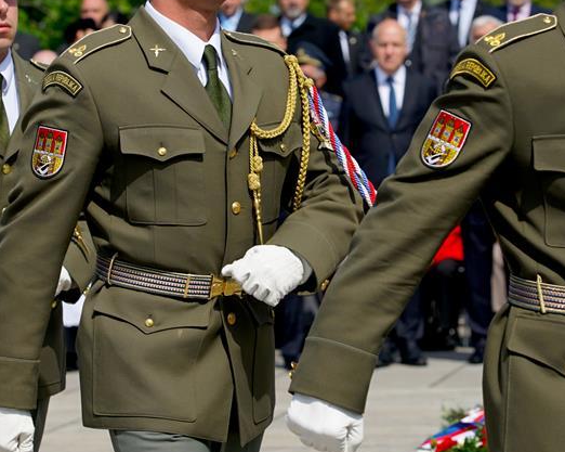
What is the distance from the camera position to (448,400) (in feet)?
37.1

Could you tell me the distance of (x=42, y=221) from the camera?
4.99 m

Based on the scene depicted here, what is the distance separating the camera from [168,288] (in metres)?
5.05

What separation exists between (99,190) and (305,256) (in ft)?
1.93

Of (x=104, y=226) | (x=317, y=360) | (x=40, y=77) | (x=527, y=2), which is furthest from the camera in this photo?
(x=527, y=2)

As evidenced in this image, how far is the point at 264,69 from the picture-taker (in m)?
5.42

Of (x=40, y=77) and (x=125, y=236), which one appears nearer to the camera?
(x=125, y=236)

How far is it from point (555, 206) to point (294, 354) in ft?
27.7

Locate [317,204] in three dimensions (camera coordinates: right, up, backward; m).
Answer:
(0.10, 0.06, -5.36)

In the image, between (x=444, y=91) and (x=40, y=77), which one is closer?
(x=444, y=91)

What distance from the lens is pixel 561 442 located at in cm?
432

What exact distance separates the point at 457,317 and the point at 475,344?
0.95 m

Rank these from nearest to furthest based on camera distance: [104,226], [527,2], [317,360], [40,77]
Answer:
[317,360] < [104,226] < [40,77] < [527,2]

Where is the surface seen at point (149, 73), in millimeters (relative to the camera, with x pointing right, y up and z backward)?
(-363, 418, -5186)

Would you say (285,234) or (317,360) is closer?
(317,360)

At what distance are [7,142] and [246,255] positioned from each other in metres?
1.57

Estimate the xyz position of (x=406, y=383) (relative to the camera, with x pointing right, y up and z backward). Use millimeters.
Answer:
(791, -1002, -12197)

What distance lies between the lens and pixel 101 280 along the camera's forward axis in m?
5.15

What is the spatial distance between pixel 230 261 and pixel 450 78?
0.97 meters

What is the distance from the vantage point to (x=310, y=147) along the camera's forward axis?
5439mm

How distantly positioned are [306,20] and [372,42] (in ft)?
5.88

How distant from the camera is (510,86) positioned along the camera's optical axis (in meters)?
4.37

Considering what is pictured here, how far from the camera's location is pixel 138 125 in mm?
5083
